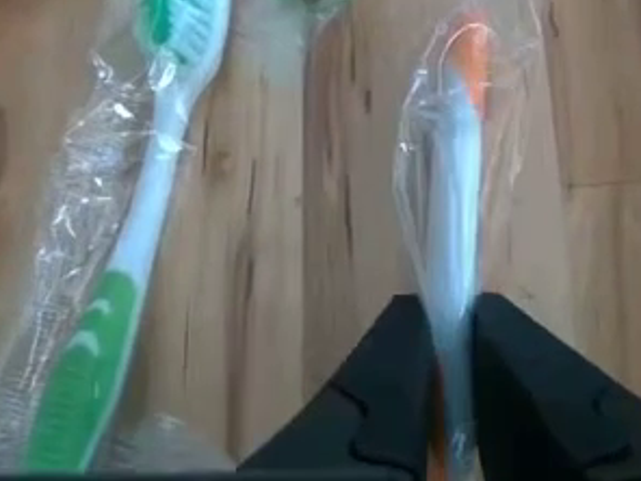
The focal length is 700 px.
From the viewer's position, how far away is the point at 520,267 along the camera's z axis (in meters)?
0.113

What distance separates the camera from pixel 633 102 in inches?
4.53

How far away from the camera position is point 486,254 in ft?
0.376

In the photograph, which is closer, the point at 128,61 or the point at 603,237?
the point at 603,237

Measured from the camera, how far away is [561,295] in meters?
0.111

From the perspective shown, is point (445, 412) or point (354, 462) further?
point (445, 412)

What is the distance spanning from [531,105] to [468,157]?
0.053 feet

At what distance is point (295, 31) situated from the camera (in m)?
0.131

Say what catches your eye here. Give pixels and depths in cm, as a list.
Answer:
- wrapped orange-tipped toothbrush (449, 135): 11.7 cm

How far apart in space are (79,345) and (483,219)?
0.223 ft

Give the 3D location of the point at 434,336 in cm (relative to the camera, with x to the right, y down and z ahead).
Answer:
(1.5, 1.3, 9.4)

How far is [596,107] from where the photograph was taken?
116 millimetres

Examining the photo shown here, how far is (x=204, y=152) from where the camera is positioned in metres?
0.129

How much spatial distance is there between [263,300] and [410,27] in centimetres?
5.6

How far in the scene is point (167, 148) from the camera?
0.417 ft

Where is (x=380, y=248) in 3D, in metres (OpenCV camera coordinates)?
(0.010, 0.001, 0.118)

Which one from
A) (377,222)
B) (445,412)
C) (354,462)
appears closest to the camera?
(354,462)

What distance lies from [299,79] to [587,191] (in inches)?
2.17
